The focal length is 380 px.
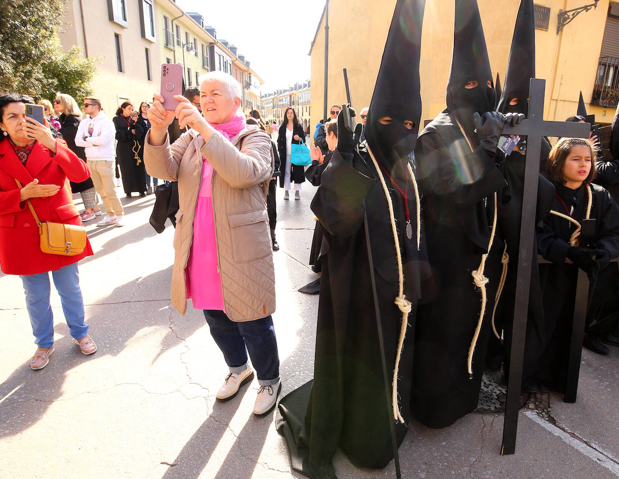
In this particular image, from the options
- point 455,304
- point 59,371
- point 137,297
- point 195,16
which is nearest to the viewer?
point 455,304

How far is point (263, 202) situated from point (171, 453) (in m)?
1.53

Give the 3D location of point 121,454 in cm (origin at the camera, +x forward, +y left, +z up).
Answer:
(220, 105, -121)

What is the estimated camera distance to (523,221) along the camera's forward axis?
2.02 meters

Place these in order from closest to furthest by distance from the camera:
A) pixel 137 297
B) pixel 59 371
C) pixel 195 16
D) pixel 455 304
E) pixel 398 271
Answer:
pixel 398 271 < pixel 455 304 < pixel 59 371 < pixel 137 297 < pixel 195 16

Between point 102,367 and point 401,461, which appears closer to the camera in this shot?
point 401,461

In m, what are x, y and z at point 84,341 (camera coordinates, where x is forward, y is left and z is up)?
(3.12, 1.80, -0.82)

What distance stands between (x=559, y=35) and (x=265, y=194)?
9.77m

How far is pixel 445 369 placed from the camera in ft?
7.20

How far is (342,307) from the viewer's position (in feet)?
6.21

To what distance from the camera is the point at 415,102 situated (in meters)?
1.80

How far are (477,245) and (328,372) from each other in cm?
106

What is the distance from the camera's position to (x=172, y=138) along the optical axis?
4.21 m

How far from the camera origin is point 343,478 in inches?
80.2

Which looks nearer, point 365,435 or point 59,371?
point 365,435

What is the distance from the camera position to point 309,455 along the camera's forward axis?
2.07m

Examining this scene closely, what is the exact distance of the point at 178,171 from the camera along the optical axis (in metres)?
2.29

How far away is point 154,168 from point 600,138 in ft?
12.1

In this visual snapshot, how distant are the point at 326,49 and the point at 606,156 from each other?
1054 cm

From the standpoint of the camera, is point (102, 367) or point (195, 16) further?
point (195, 16)

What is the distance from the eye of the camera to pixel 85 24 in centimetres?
1593

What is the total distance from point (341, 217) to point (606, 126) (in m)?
2.90

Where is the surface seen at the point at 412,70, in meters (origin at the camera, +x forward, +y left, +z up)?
(1.76, -0.49, 0.80)
